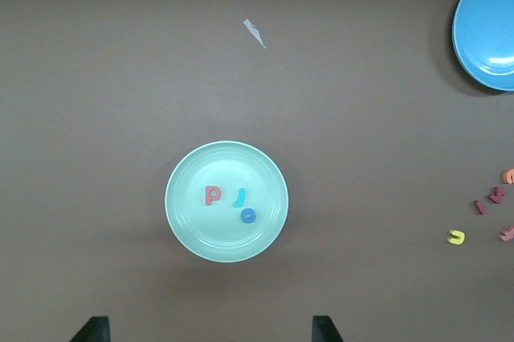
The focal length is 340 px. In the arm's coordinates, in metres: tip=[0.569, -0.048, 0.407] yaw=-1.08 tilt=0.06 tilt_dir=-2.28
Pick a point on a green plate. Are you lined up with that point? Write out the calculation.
Green plate: at (226, 202)
Going straight down, the gripper lands at: (222, 196)
Gap right in the picture ≈ 0.006 m
Gap up in the picture ≈ -0.011 m
Picture right, in the arm's axes = (cos(yaw), sin(yaw)) = (cos(-1.08), sin(-1.08)) = (0.471, -0.882)
Picture up, in the arm's axes = (-sin(yaw), cos(yaw)) = (0.882, 0.471)
Move = gap right × picture right + gap up × picture up = 0.006 × (0.471, -0.882) + (-0.011) × (0.882, 0.471) = (-0.007, -0.010) m
New position = tip + move = (0.569, -0.048) + (-0.007, -0.010) = (0.562, -0.058) m
Length of the move = √((-0.007)² + (-0.010)²) = 0.012 m
Lined up (within 0.02 m)? 0.012 < 0.02, so yes
